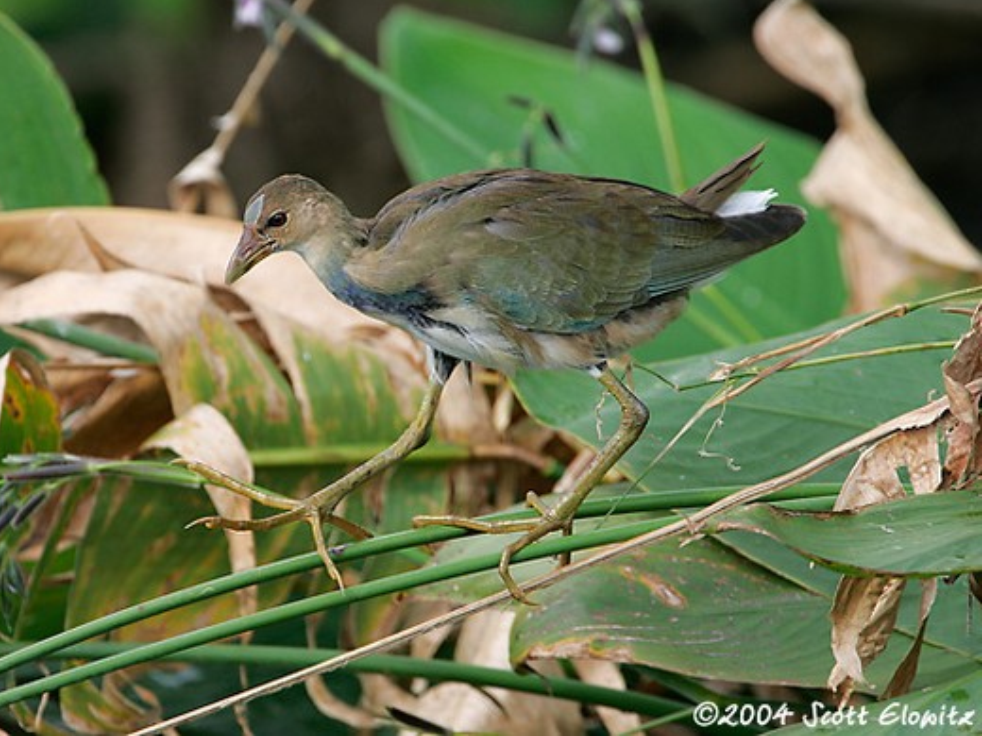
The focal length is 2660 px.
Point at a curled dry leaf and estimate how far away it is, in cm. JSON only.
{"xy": [877, 487], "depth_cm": 110.6}
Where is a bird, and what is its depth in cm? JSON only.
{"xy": [510, 291], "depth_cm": 117.3}
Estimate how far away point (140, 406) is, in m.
1.468
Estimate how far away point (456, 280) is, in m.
1.171
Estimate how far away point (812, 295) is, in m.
1.737
